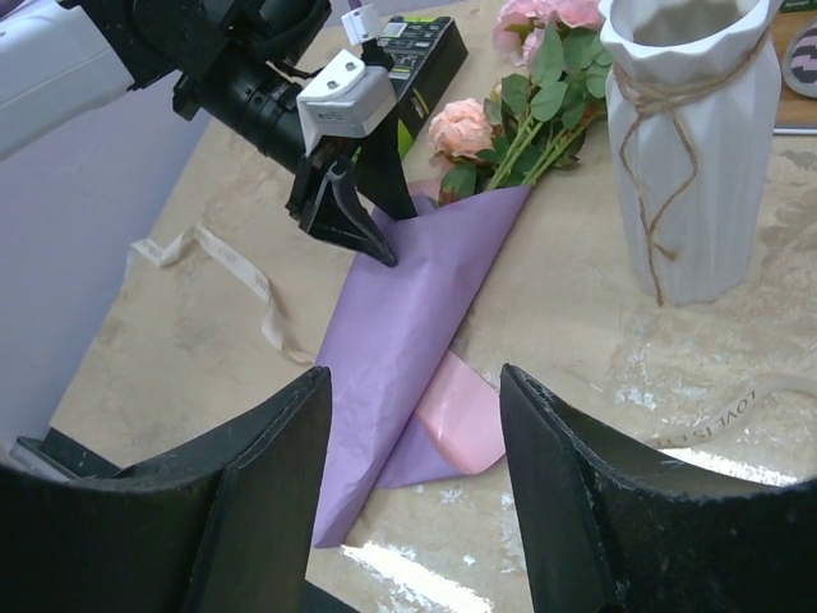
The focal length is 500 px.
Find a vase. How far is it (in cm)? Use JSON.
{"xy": [693, 82], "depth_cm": 21.0}
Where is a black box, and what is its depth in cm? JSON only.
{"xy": [427, 47], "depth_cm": 56.8}
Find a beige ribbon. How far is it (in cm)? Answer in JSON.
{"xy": [651, 98], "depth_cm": 22.4}
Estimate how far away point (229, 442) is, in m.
0.09
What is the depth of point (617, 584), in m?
0.07
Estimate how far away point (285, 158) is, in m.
0.38
